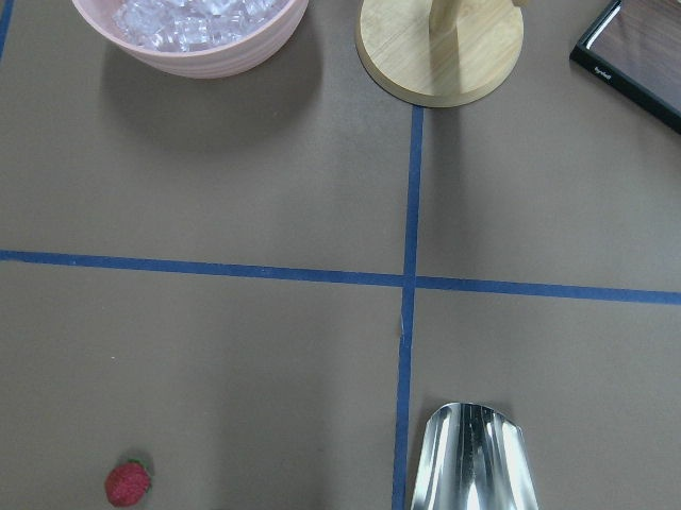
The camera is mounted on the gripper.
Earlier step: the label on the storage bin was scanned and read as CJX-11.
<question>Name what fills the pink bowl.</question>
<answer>Clear, ice-like cubes</answer>
<question>Guess how far the spot at pixel <439, 464> is from the lens.</question>
<answer>38.1 cm</answer>
<question>what depth is the strawberry at pixel <129, 483> at</question>
<answer>37.2 cm</answer>
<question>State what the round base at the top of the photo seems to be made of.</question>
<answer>The round base seems to be made of wood.</answer>
<question>distance between the strawberry at pixel <129, 483> and the spot at pixel <439, 464>?</question>
<answer>23.7 cm</answer>
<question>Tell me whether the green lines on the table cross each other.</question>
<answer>The lines on the table are blue, not green, and they do cross.</answer>
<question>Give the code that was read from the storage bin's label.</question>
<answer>CJX-11</answer>
<question>Check whether the distance from the camera to the spot at pixel <331, 258> is below 100 cm.</question>
<answer>Yes</answer>
